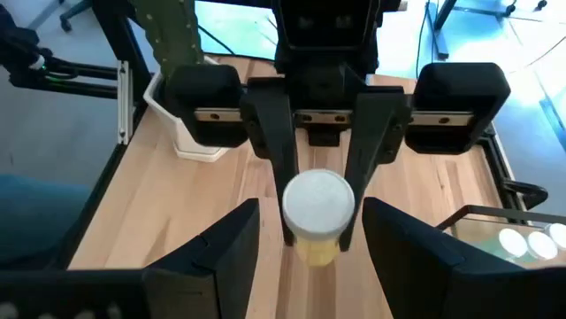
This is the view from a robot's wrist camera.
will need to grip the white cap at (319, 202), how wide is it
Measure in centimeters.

2.6 cm

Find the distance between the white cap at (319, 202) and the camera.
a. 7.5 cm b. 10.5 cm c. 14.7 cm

b. 10.5 cm

